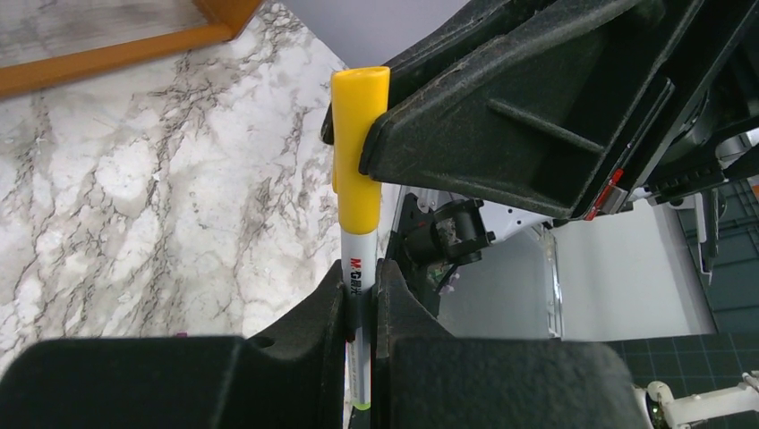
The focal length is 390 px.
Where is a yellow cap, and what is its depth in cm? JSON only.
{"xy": [359, 84], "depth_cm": 8.2}
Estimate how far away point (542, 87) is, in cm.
10.8
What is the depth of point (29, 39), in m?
0.334
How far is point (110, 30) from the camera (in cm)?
39.0
